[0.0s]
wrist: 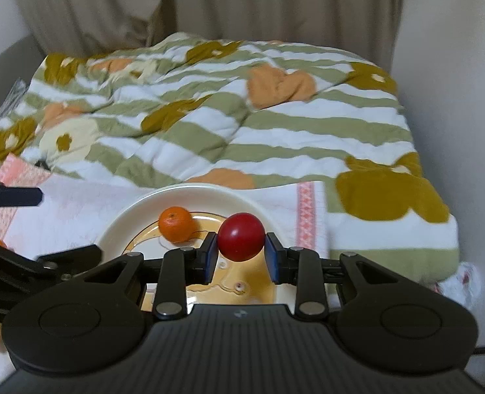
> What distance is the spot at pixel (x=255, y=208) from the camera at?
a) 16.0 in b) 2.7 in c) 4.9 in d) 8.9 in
d)
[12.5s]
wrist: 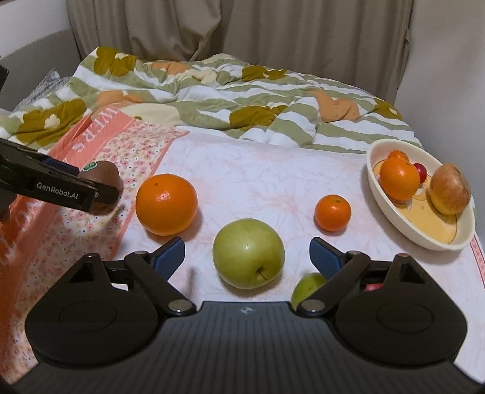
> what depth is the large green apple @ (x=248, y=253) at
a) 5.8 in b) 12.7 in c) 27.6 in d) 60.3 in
a)
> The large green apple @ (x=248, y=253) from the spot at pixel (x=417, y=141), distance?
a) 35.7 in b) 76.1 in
a)
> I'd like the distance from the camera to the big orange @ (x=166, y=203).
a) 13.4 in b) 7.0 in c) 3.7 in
b)
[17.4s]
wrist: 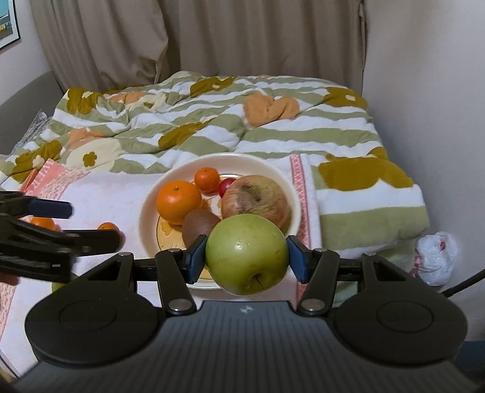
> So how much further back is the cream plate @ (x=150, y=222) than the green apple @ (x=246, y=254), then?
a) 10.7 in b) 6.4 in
b)
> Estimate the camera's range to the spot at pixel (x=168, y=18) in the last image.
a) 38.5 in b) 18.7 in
a)
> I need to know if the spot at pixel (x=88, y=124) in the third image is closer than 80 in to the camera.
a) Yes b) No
a)
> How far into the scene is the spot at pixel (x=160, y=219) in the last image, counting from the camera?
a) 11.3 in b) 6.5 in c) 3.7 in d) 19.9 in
a)
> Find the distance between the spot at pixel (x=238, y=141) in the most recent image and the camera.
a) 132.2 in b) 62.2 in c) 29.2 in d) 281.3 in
c)
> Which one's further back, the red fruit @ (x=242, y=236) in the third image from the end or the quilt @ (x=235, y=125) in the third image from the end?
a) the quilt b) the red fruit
a)
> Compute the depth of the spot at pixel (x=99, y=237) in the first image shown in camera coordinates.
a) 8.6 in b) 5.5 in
a)
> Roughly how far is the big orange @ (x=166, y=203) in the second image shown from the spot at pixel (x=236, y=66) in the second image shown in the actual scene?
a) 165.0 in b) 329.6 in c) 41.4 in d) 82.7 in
c)
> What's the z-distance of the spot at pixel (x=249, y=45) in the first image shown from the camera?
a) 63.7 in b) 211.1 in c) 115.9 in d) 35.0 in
d)
